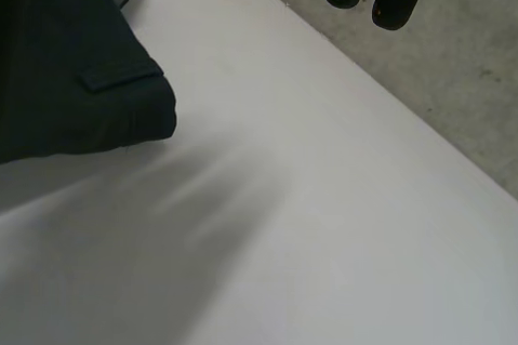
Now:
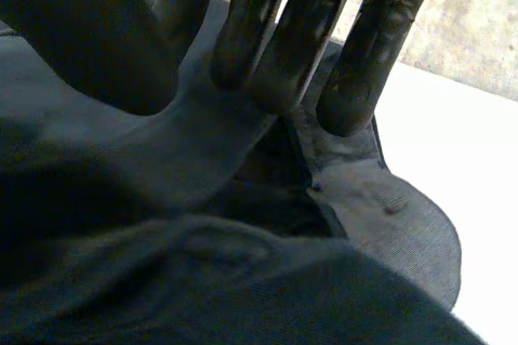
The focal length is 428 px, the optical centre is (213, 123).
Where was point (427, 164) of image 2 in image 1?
[195, 5]
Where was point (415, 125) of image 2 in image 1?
out of view
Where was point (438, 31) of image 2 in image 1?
out of view
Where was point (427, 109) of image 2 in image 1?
out of view
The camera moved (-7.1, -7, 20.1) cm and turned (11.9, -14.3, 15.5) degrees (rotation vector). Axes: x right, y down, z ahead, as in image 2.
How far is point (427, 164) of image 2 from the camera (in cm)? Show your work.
Same point in image 1: (195, 5)
Lens distortion: small
Corrected for the turn = (195, 5) rotated by (-11.9, 14.3, -15.5) degrees = (282, 90)
Shift in x = 282 - 427 = -145 px
Pixels from centre = 282 - 213 = 69 px
Depth = (focal length * move right - pixels from centre * move ahead) / shift = (428 * (-7.1) - 69 * 20.1) / (-145) = (-3038.8 - 1386.9) / (-145) = -4425.7 / (-145) = 30.5 cm
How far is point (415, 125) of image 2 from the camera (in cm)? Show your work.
Same point in image 1: out of view, so can't triangulate
Depth by eye ~ 36.6 cm
